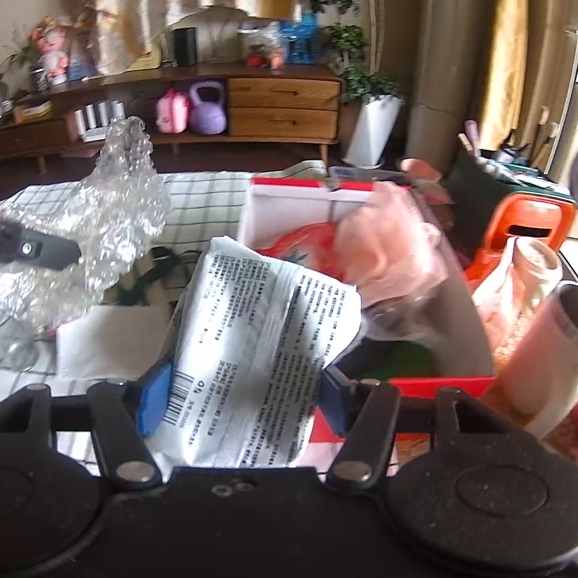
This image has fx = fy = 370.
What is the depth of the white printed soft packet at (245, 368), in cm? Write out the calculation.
Actual size ~ 5.5 cm
Edge pixels: (177, 342), (316, 395)
Size in the image = sqrt((316 - 177)**2 + (395 - 342)**2) = 149 px
Depth = focal length * actual size / size in the image = 370 * 5.5 / 149 = 13.7 cm
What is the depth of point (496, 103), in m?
1.15
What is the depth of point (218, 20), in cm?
157.4
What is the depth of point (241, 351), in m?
0.13
